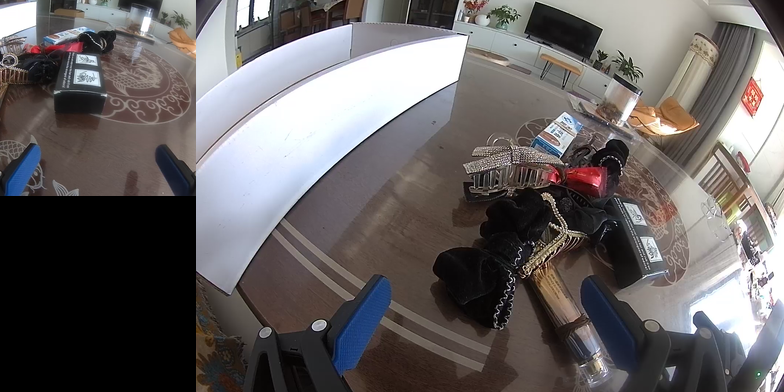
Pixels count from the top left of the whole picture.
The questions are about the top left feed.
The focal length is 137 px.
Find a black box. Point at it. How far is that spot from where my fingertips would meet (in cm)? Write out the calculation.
Where the fingertips would meet: pixel (98, 142), depth ~ 12.9 cm
Black box: pixel (80, 79), depth ~ 15.4 cm
Forward = object depth - fingertip depth = 15.4 - 12.9 = 2.5 cm
Right of the fingertips ~ -2.0 cm
Down from the fingertips ~ -6.6 cm
Straight-line distance = sqrt(forward**2 + right**2 + down**2) = sqrt(2.5**2 + (-2.0)**2 + (-6.6)**2) = 7.3 cm
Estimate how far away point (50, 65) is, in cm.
17.6
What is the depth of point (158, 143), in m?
0.151
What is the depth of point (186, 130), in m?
0.172
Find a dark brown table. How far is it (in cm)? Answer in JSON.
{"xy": [138, 141], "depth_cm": 14.9}
